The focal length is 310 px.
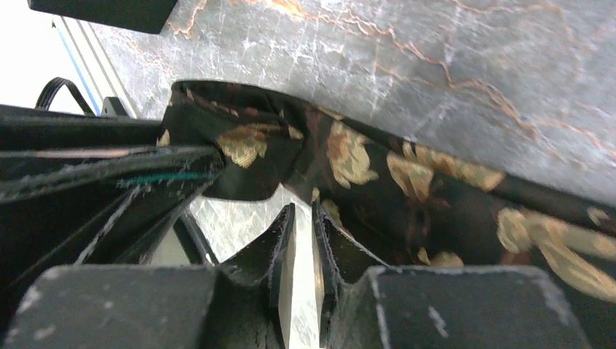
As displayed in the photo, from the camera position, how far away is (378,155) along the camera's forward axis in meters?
0.125

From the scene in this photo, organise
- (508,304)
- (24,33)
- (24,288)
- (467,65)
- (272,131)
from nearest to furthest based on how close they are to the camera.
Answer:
(508,304)
(24,288)
(467,65)
(272,131)
(24,33)

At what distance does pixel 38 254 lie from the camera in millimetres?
86

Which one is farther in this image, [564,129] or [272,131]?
[272,131]

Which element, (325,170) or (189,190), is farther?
(325,170)

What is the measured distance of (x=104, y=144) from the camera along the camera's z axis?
103 millimetres

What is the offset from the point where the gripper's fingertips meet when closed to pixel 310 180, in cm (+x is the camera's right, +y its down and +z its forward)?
(0.4, -1.4, 0.4)

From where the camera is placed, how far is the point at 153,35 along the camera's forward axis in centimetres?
24.7

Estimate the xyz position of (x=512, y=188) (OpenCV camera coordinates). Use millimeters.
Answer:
(65, 4, 99)

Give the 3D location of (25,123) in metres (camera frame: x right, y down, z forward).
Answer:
(-0.079, -0.014, 0.088)

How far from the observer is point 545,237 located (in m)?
0.091

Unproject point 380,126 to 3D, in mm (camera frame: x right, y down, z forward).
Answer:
(31, -21, 131)

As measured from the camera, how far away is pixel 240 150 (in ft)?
0.417

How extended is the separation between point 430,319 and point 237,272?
0.051 metres

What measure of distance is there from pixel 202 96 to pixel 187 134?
0.053ft

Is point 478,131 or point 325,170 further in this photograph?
point 325,170

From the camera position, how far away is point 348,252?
3.48 inches

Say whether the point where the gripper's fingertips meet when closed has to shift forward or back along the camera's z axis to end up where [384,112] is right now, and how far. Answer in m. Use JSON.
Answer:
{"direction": "back", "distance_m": 0.021}

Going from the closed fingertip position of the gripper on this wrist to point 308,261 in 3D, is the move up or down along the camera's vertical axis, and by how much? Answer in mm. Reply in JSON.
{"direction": "down", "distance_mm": 29}

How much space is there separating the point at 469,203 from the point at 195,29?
0.646ft

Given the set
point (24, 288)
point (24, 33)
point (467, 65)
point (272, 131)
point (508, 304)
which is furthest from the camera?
point (24, 33)

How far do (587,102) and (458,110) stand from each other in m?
0.034

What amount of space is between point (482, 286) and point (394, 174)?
0.091 meters

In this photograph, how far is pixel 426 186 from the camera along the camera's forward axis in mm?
114

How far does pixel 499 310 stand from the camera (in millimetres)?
31

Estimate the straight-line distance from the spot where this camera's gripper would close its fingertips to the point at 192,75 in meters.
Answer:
0.135

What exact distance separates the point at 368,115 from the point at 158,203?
89 mm
